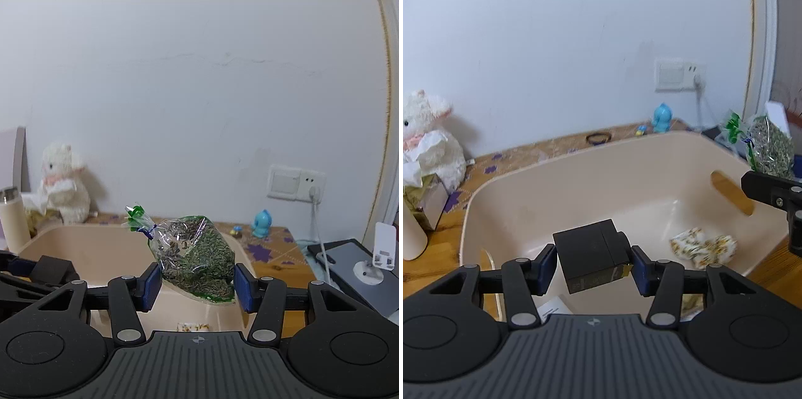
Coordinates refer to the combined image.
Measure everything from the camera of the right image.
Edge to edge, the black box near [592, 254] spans 42 millimetres.
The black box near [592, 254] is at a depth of 131 millimetres.
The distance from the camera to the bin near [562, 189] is 289 millimetres.
